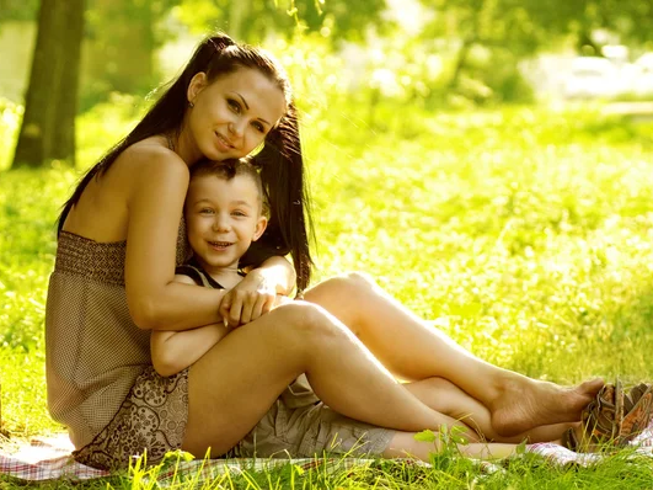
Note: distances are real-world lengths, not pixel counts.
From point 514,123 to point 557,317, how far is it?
25781mm

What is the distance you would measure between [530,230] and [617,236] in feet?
3.56

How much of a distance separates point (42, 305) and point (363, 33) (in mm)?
25155

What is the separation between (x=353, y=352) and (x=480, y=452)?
1.82ft

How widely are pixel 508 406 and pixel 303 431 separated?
0.68m

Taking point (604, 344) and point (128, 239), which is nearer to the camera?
point (128, 239)

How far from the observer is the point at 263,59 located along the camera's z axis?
6.68m

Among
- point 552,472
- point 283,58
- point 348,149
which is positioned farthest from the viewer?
point 348,149

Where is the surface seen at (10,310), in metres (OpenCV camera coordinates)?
(-1.54, 0.32, 10.22)

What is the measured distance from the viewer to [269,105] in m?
6.67

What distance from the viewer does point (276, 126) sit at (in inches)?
275

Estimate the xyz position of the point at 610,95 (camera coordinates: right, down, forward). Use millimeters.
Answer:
(9469, -4980, 69849)

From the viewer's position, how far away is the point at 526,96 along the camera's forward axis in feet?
182

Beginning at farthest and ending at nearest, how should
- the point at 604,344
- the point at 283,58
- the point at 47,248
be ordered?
the point at 283,58 → the point at 47,248 → the point at 604,344

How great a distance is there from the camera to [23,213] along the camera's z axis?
16.6 m

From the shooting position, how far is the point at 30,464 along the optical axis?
6.53 m

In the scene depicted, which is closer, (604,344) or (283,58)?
(604,344)

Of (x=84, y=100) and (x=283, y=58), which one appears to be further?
(x=84, y=100)

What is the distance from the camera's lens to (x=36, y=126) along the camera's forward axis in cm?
2314

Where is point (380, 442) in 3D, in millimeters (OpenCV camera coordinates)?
(165, 602, 6395)

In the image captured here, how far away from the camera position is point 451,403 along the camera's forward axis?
272 inches

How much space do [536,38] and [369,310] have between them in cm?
4616

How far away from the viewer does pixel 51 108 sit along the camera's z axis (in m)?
23.2
